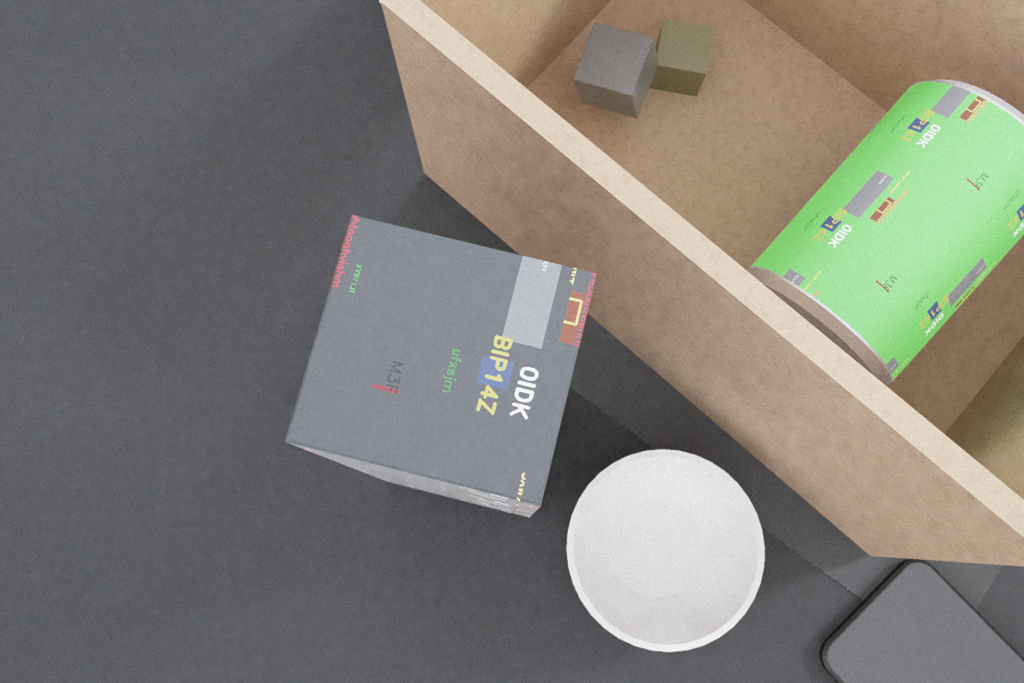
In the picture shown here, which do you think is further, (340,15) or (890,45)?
(340,15)

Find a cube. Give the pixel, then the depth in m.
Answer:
(682, 57), 0.496 m

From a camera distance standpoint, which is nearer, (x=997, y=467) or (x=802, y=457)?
(x=997, y=467)

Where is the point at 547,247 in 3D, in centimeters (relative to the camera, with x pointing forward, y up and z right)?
(45.3, 4.4, 1.7)

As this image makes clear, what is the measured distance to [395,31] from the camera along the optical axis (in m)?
0.363

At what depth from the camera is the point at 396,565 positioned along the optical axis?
47.7cm

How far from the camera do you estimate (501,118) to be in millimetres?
355

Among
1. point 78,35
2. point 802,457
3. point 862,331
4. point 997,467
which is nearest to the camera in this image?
point 862,331

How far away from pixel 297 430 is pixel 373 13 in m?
0.339

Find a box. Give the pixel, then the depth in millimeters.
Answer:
(442, 365), 270 millimeters

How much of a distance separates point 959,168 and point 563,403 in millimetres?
202

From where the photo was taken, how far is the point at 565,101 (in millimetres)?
520

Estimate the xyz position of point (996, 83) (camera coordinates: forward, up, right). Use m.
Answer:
(0.443, 0.119, 0.223)

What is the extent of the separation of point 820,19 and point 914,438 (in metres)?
0.269

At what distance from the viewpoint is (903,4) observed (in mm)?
446

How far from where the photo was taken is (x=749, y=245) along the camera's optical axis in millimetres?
504

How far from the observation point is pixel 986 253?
0.375 m

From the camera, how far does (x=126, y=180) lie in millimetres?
516
